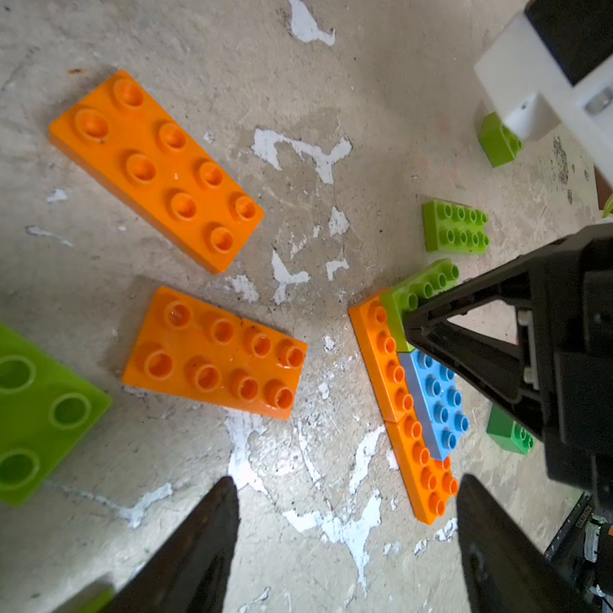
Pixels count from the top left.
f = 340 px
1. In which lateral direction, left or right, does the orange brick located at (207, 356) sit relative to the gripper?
Left.
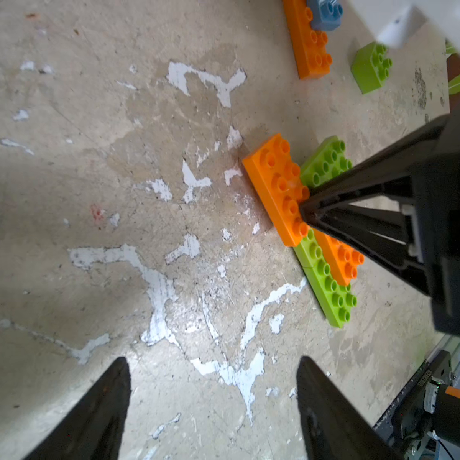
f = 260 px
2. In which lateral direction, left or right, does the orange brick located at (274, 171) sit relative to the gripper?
Right.
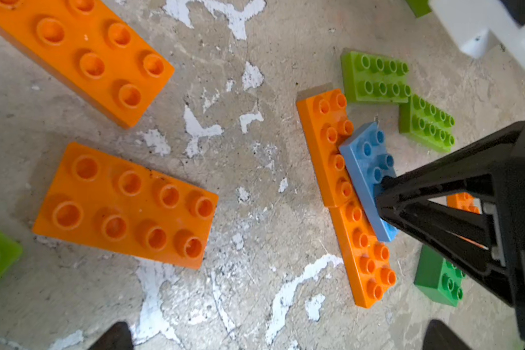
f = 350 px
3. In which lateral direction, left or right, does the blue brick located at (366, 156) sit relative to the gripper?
Right.
